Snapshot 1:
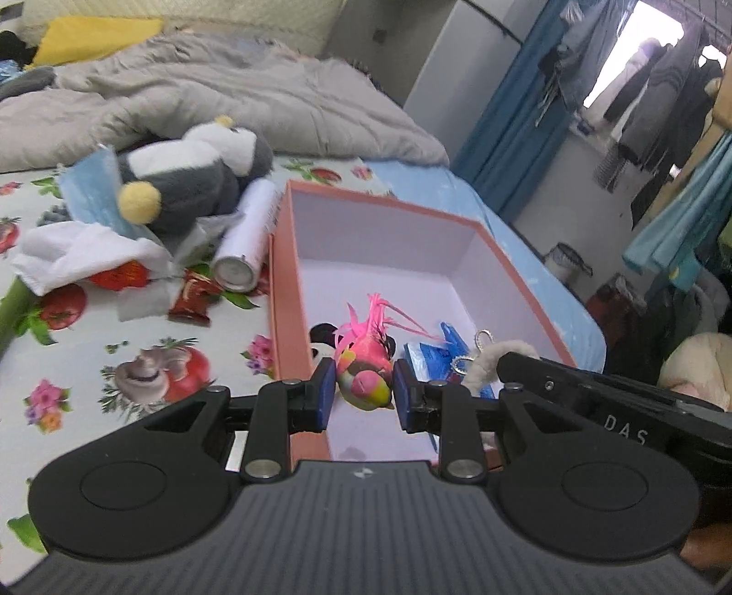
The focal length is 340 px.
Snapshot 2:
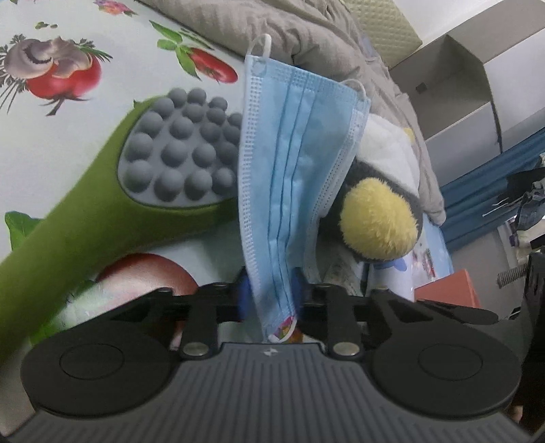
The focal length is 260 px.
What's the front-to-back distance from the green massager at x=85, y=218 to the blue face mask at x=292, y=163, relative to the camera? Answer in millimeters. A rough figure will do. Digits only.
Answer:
57
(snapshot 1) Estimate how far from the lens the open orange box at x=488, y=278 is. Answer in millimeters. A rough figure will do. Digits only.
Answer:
487
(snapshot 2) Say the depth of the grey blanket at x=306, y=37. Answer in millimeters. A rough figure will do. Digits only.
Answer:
293
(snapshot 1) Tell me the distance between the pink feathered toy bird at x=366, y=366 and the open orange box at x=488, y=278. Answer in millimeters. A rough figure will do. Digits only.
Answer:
387
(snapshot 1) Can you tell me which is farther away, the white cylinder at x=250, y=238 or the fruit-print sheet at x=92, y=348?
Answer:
white cylinder
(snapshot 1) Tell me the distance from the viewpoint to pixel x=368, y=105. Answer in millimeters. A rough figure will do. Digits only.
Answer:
994
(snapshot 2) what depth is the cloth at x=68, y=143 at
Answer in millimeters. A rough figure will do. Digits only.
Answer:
117
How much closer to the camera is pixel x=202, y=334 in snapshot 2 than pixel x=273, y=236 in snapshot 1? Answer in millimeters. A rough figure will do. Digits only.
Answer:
377
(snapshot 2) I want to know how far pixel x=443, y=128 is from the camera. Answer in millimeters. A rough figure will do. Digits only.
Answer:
1491
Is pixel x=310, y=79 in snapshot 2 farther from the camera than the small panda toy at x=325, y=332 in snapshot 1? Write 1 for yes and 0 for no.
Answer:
0
